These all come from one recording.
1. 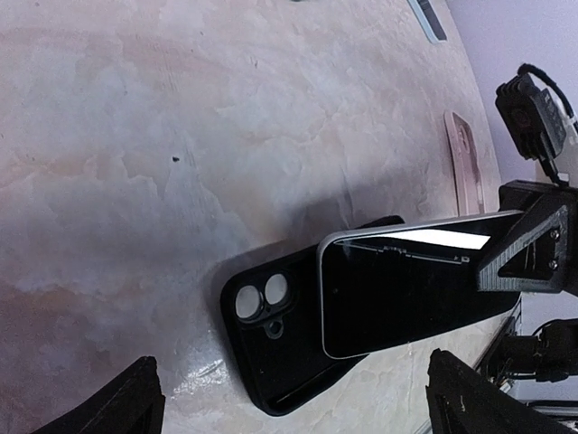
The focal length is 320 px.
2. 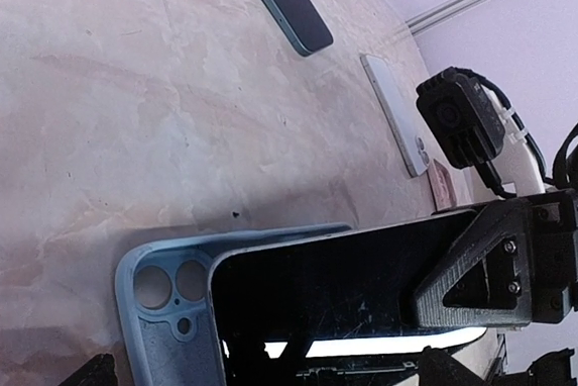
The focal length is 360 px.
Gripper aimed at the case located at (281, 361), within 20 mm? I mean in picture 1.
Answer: No.
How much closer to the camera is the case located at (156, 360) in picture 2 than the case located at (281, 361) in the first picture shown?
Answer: 36 mm.
